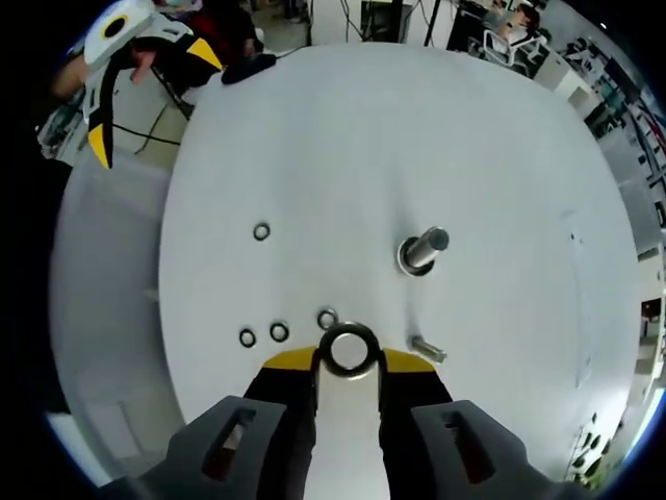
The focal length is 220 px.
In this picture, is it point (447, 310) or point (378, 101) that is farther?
point (378, 101)

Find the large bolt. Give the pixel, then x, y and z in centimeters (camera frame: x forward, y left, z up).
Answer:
[420,250], at (14.9, -5.7, 0.3)

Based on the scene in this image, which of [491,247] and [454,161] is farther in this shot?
[454,161]

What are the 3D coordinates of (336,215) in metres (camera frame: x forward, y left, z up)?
(0.209, 0.004, 0.038)

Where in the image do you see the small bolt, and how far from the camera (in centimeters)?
[429, 350], 14.1 centimeters

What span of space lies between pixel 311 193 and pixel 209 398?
24.9 cm

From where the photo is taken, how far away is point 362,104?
0.245 m

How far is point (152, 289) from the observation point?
0.673 feet

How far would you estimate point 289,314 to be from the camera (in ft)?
0.624

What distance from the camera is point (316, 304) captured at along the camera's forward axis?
191 mm

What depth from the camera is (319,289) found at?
194 millimetres

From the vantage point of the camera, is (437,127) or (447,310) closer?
(447,310)

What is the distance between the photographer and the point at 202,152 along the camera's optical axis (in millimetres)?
241

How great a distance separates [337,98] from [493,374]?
38.8cm

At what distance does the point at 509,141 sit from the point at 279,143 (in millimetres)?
334

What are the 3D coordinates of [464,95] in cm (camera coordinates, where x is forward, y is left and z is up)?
(25.4, -20.8, 26.8)

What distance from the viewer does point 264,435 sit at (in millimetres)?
41

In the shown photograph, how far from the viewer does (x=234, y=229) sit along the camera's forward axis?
0.211 metres

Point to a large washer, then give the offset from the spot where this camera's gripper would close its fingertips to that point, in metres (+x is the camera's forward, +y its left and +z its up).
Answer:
(326,350), offset (-0.003, 0.012, 0.005)

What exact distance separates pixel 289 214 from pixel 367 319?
0.124m
